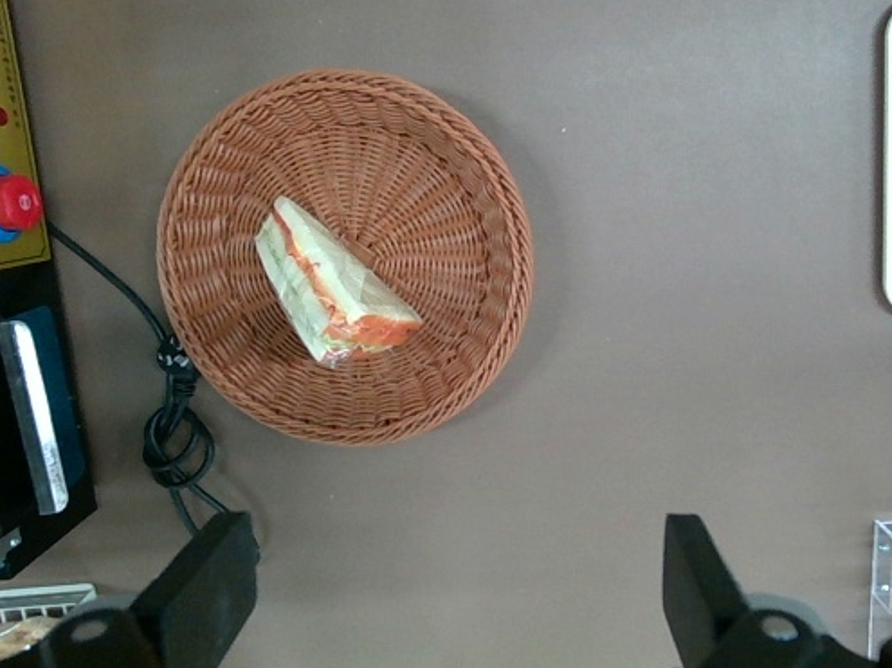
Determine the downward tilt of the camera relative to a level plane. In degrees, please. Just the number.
75
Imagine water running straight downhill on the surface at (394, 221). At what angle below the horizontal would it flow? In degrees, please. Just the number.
3
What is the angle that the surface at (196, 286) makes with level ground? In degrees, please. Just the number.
60
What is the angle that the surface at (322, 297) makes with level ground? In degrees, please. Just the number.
42
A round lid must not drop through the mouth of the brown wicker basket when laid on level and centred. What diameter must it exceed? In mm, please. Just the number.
273
